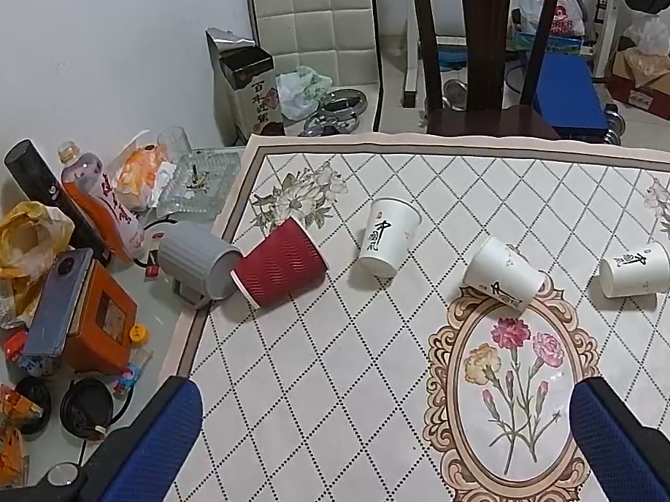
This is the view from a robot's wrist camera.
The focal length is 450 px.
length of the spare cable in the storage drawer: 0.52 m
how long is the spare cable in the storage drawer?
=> 0.52 m
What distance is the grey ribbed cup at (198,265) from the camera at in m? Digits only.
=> 0.546
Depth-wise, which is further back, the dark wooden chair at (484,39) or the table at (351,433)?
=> dark wooden chair
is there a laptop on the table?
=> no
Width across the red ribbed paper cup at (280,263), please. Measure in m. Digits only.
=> 0.112
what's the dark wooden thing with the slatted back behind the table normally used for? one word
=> sitting
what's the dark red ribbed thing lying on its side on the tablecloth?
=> a paper cup
